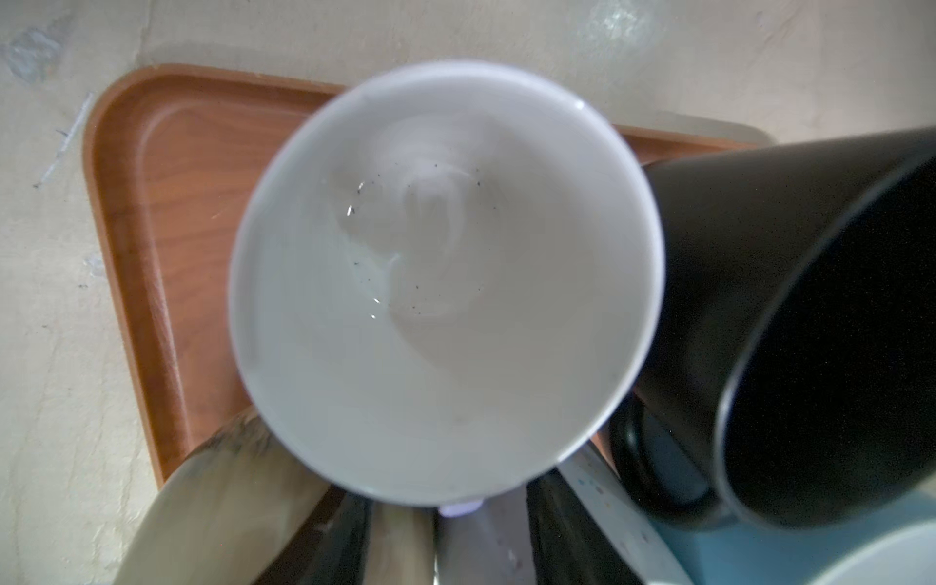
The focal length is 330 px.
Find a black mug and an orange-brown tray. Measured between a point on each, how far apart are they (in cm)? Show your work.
Black mug: pixel (788, 376), depth ~ 11.0 cm
Orange-brown tray: pixel (186, 130), depth ~ 11.9 cm
Gap across the image ~ 22.5 cm
Depth gap = 11.9 - 11.0 = 0.9 cm
Total distance = sqrt(gap across the image**2 + depth gap**2) = sqrt(22.5**2 + 0.9**2) = 22.5 cm
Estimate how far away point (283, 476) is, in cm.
10.0
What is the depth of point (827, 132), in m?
0.17
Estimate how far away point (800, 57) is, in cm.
15.2
